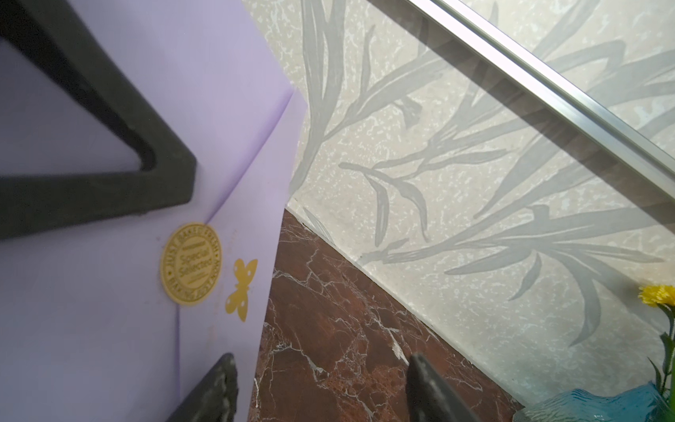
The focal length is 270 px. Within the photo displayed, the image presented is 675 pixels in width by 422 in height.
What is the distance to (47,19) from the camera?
4.6 cm

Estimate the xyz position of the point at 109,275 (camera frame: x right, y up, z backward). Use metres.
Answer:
(-0.058, -0.015, -0.064)

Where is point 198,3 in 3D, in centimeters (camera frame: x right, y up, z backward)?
(-5.1, 7.1, -9.5)

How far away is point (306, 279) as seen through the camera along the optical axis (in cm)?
43.5

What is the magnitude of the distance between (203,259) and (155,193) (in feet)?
0.10

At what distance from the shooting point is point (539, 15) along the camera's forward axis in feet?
1.21

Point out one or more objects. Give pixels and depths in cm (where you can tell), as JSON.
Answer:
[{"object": "gold seal", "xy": [190, 262], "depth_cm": 8.6}, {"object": "lilac envelope", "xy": [73, 342]}]

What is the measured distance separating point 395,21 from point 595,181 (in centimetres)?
36.8

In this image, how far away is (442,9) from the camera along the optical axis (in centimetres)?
36.6

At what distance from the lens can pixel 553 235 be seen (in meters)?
0.46

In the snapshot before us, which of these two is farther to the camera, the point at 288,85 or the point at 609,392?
the point at 609,392

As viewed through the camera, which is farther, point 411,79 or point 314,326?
point 411,79

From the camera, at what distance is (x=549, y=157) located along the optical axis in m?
0.42

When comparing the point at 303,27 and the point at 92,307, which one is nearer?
the point at 92,307

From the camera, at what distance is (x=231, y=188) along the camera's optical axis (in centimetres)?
10.5

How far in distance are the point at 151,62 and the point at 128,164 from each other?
0.03 metres

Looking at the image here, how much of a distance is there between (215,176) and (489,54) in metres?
0.40

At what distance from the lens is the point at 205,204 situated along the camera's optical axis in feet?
0.30
